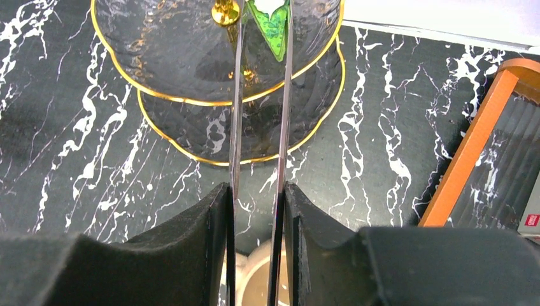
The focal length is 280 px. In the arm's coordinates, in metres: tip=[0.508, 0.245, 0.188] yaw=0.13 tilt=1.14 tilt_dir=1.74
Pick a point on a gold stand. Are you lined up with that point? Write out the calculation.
Gold stand: pixel (225, 18)
Where the gripper would land if lowered vertically: (273, 209)
Error right in the picture ≈ -0.034 m
Error up in the picture ≈ 0.152 m
Picture right, in the arm's axes = (cos(yaw), sin(yaw)) = (cos(0.13), sin(0.13)) = (0.992, 0.130)
Picture up, in the arm's axes = (-sin(yaw), cos(yaw)) = (-0.130, 0.992)
Move = error right * picture right + error up * picture up = -0.034 * (0.992, 0.130) + 0.152 * (-0.130, 0.992) = (-0.053, 0.146) m
New position = tip + move = (0.508, 0.245) + (-0.053, 0.146) = (0.455, 0.391) m
Distance to move = sqrt((-0.053)^2 + 0.146^2) = 0.155 m
Lined up (within 0.02 m)? 0.155 >= 0.02, so no
